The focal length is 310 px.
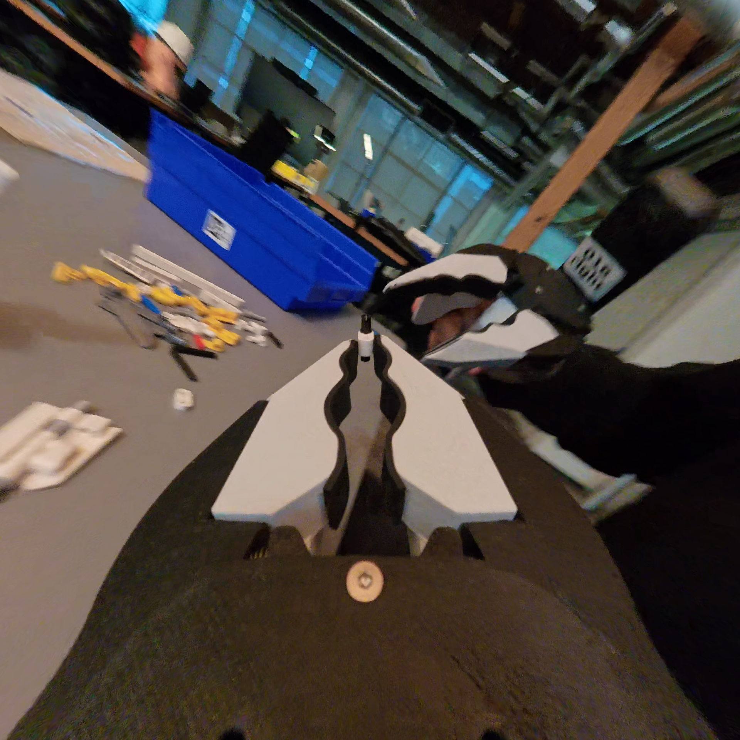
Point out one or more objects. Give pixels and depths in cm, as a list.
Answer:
- blue bin (256, 240): 37.8 cm
- black pin (365, 327): 14.1 cm
- grey bench (120, 384): 17.8 cm

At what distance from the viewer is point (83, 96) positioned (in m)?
1.808

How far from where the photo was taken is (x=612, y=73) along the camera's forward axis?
270.4cm

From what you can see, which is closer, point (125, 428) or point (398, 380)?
point (398, 380)

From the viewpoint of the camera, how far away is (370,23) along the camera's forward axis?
379.9 cm

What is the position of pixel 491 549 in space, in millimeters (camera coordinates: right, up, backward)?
(23, -34, -58)

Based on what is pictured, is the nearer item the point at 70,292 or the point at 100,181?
the point at 70,292

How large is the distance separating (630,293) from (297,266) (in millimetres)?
3865

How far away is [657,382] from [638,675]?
16.15 inches

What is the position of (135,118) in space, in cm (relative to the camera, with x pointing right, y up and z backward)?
(-148.0, 159.0, -196.3)

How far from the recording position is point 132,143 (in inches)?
86.00

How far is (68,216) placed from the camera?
0.925 ft

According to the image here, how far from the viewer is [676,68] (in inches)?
86.88

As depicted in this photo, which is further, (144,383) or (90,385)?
(144,383)

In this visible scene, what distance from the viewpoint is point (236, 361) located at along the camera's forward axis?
0.256m

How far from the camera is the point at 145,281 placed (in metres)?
0.264

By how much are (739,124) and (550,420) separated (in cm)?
342.8

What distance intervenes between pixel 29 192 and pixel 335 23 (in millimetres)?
6270
